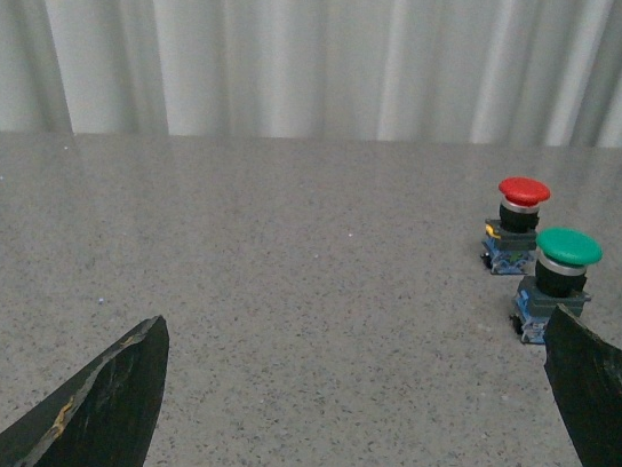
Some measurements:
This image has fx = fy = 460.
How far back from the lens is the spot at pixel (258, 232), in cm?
roughly 44 centimetres
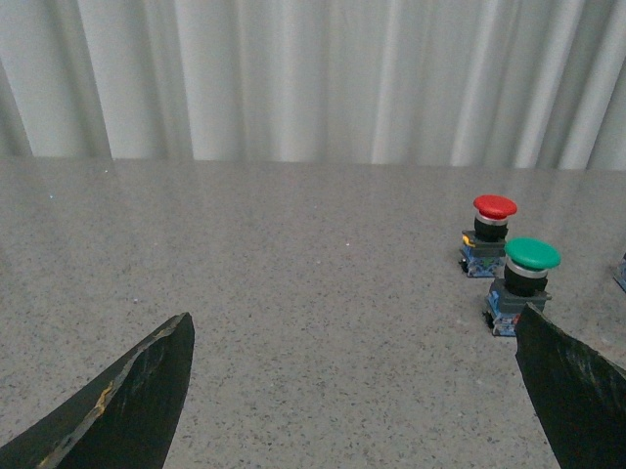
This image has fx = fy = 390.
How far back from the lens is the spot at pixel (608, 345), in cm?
roughly 31 centimetres
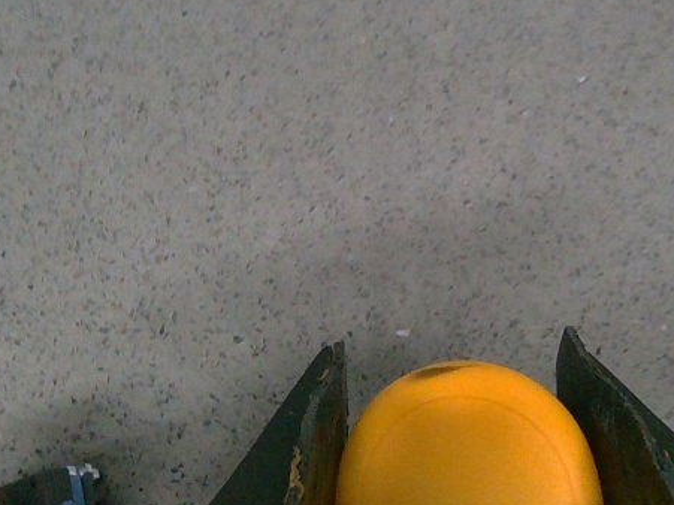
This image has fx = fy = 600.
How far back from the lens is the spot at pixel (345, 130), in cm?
roughly 26 centimetres
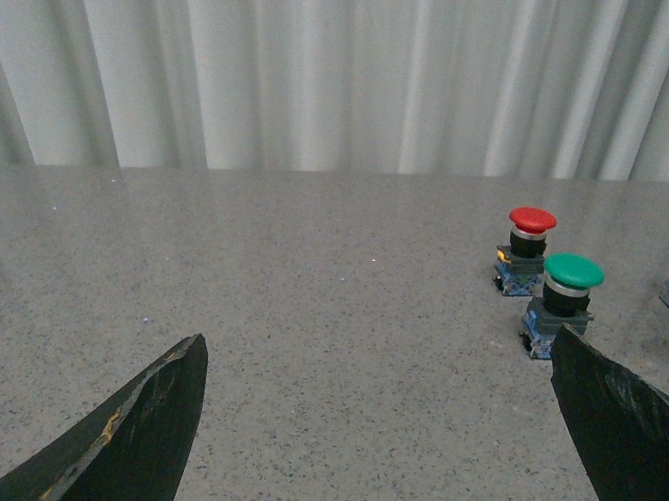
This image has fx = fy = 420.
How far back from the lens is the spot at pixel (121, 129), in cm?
roughly 66 centimetres
